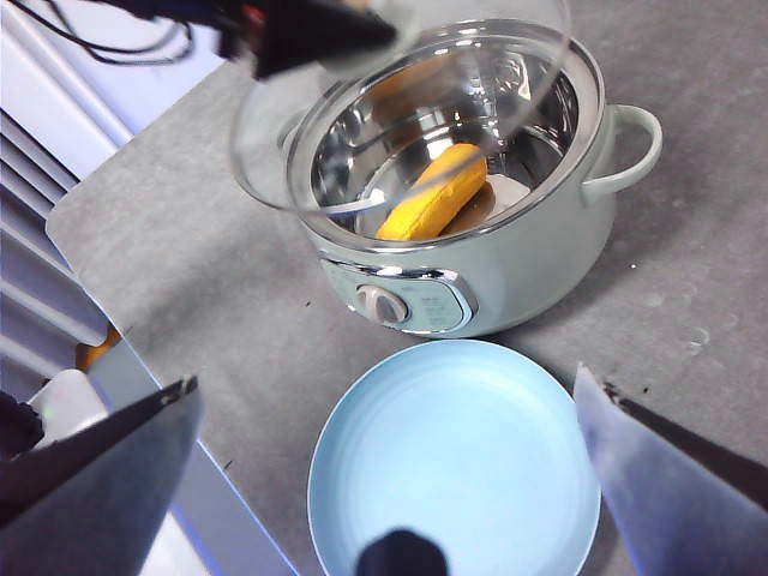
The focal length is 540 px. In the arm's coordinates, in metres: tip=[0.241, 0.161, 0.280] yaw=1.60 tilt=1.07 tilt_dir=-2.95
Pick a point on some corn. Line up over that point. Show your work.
Corn: at (435, 193)
Spot straight below the gripper: below the picture
Gap right in the picture ≈ -0.013 m
Gap up in the picture ≈ 0.262 m
Picture right, in the arm's axes = (cos(yaw), sin(yaw)) = (cos(1.60), sin(1.60)) = (-0.029, 1.000)
Picture up, in the arm's axes = (-sin(yaw), cos(yaw)) = (-1.000, -0.029)
Move = gap right * picture right + gap up * picture up = -0.013 * (-0.029, 1.000) + 0.262 * (-1.000, -0.029) = (-0.262, -0.021) m
Target = tip + move = (0.241, 0.161) + (-0.262, -0.021) = (-0.021, 0.140) m
Length of the move = sqrt((-0.262)^2 + (-0.021)^2) = 0.263 m
Lined up already (within 0.02 m)? 0.263 >= 0.02, so no
